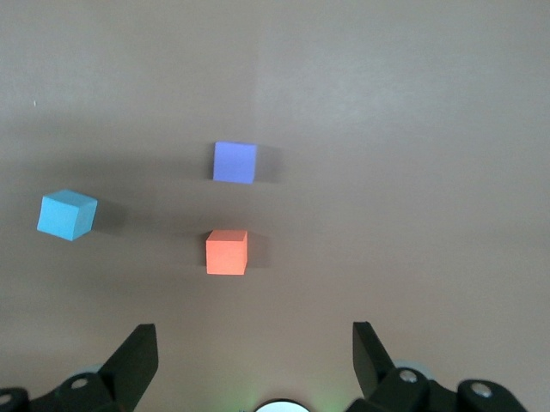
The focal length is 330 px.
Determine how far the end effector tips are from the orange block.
39.9 cm.
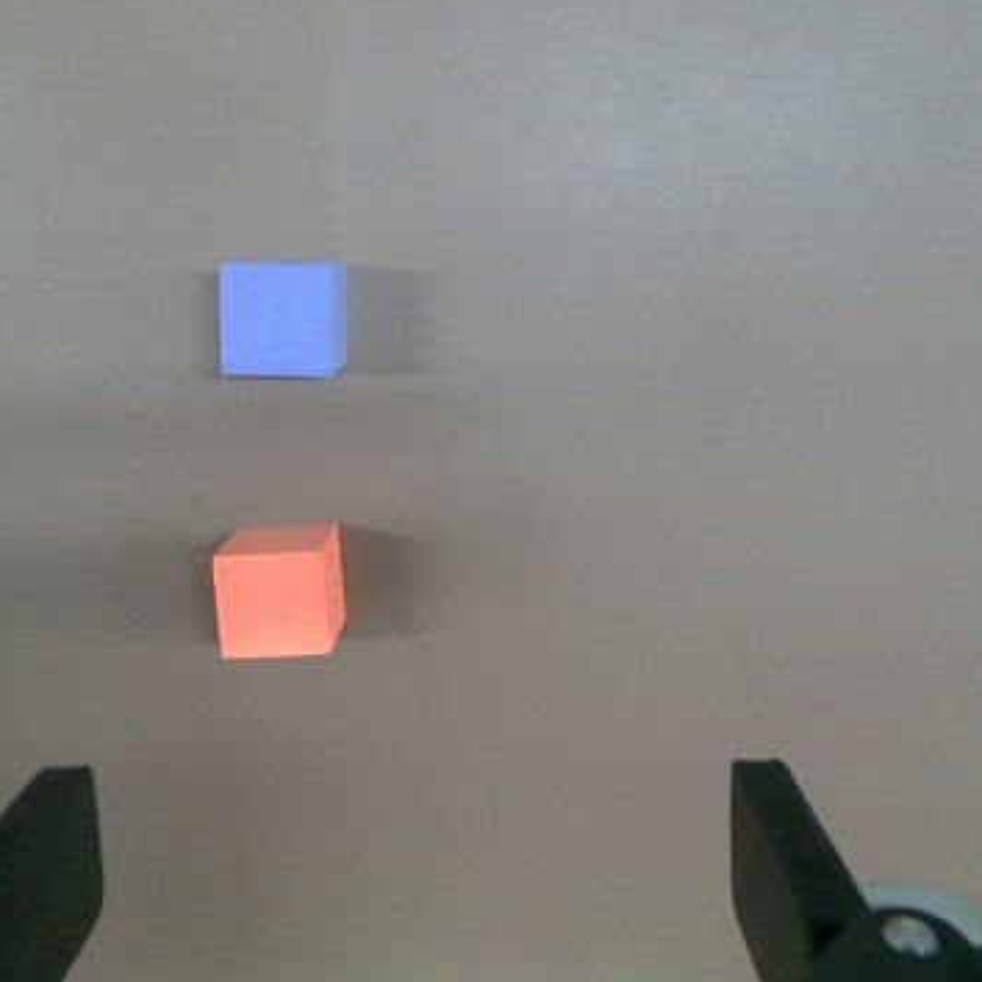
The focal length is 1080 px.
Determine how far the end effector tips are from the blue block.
43.1 cm.
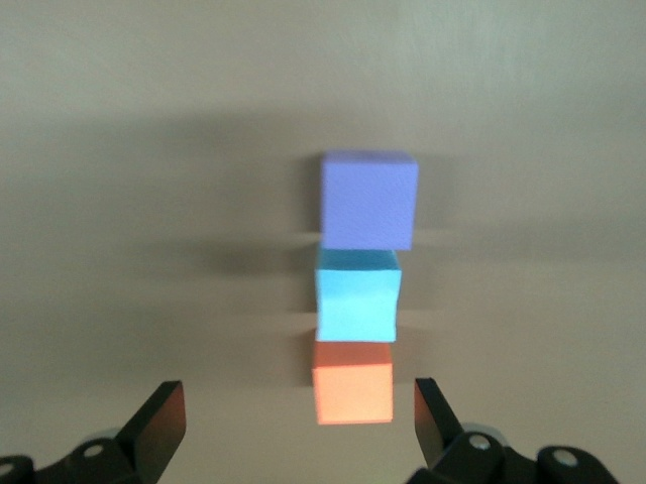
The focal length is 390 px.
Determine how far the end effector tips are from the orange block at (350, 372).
15.6 cm.
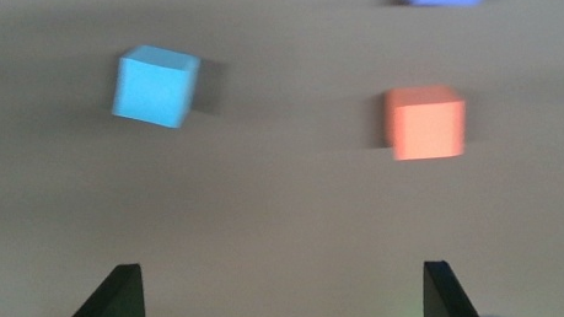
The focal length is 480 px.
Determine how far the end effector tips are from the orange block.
34.4 cm.
